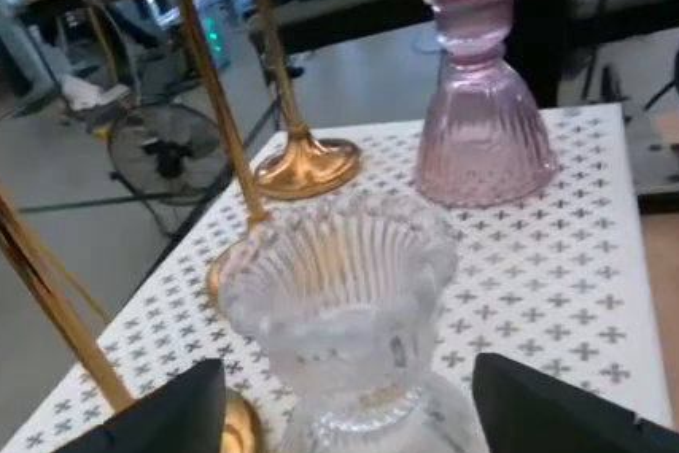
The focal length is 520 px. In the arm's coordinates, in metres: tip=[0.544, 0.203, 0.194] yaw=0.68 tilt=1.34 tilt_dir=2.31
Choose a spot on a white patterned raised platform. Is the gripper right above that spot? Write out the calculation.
White patterned raised platform: pixel (549, 294)
Spot straight below the gripper: (366, 439)
Offset right in the picture ≈ 0.069 m
Offset up in the picture ≈ 0.069 m
Picture right, in the arm's axes = (cos(yaw), sin(yaw)) = (cos(0.68), sin(0.68)) = (0.778, 0.629)
Picture up, in the arm's axes = (-sin(yaw), cos(yaw)) = (-0.629, 0.778)
Move = offset right × picture right + offset up × picture up = 0.069 × (0.778, 0.629) + 0.069 × (-0.629, 0.778) = (0.010, 0.097) m
New position = tip + move = (0.544, 0.203) + (0.010, 0.097) = (0.554, 0.300) m
Length of the move = √(0.010² + 0.097²) = 0.098 m
Lined up (within 0.02 m)? 0.098 ≥ 0.02, so no
